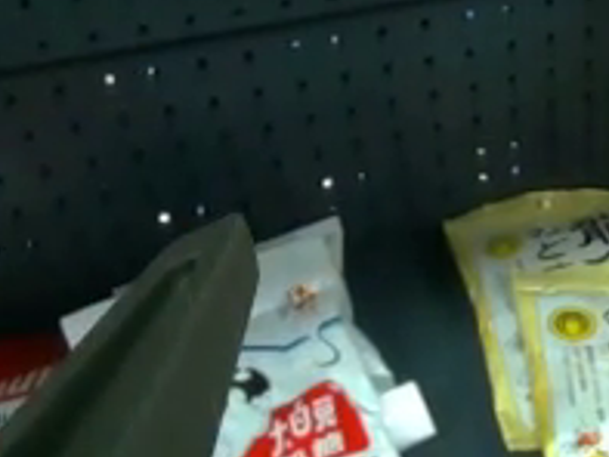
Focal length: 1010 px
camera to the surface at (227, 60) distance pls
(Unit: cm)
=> ~57.8 centimeters.
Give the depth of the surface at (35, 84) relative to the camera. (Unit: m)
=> ~0.578 meters.
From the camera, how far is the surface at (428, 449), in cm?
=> ~53.2 centimeters.
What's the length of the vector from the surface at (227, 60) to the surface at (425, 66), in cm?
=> ~10.8 centimeters.
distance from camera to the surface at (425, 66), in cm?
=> ~59.1 centimeters.
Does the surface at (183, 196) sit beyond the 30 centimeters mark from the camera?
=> Yes.
